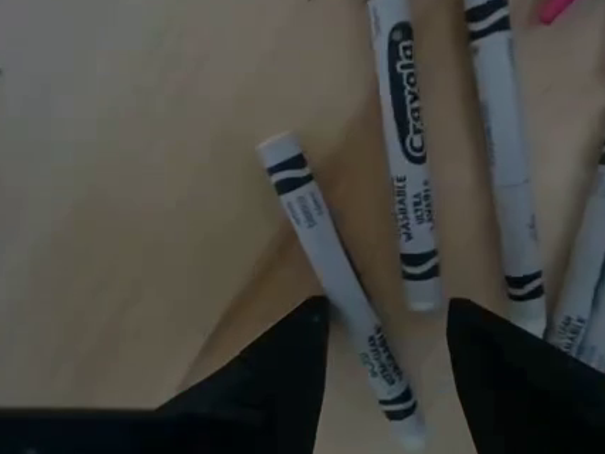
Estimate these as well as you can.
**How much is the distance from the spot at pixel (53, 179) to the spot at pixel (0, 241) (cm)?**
2 centimeters

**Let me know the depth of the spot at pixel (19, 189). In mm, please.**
103 millimeters

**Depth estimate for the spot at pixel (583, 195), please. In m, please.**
0.11 meters

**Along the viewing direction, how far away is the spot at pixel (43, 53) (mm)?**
99 millimeters

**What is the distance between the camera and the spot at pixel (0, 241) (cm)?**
10 centimeters

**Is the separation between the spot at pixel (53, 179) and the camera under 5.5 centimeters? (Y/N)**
N

